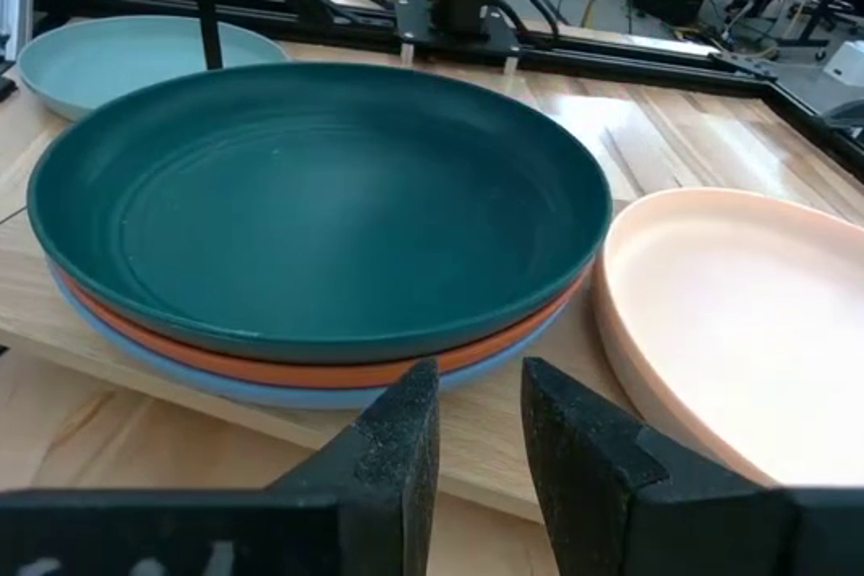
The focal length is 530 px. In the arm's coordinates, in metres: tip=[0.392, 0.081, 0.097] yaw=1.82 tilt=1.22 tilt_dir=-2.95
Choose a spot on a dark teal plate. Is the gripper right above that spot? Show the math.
Dark teal plate: at (307, 211)
Spot straight below the gripper: (444, 514)
Gap right in the image ≈ -0.062 m
Gap up in the image ≈ 0.125 m
Image right, in the arm's axes = (cos(yaw), sin(yaw)) = (cos(1.82), sin(1.82)) = (-0.247, 0.969)
Image up, in the arm's axes = (-sin(yaw), cos(yaw)) = (-0.969, -0.247)
Move = gap right · image right + gap up · image up = -0.062 · (-0.247, 0.969) + 0.125 · (-0.969, -0.247) = (-0.106, -0.091) m
Goal = tip + move = (0.392, 0.081) + (-0.106, -0.091) = (0.286, -0.010) m
Distance to move = √((-0.106)² + (-0.091)²) = 0.140 m
Lined up (within 0.02 m)? 0.140 ≥ 0.02, so no
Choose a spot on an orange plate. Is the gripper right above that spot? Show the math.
Orange plate: at (261, 372)
Spot straight below the gripper: (444, 514)
Gap right in the image ≈ -0.052 m
Gap up in the image ≈ 0.015 m
Image right, in the arm's axes = (cos(yaw), sin(yaw)) = (cos(1.82), sin(1.82)) = (-0.247, 0.969)
Image up, in the arm's axes = (-sin(yaw), cos(yaw)) = (-0.969, -0.247)
Move = gap right · image right + gap up · image up = -0.052 · (-0.247, 0.969) + 0.015 · (-0.969, -0.247) = (-0.002, -0.054) m
Goal = tip + move = (0.392, 0.081) + (-0.002, -0.054) = (0.390, 0.027) m
Distance to move = √((-0.002)² + (-0.054)²) = 0.054 m
Lined up (within 0.02 m)? 0.054 ≥ 0.02, so no
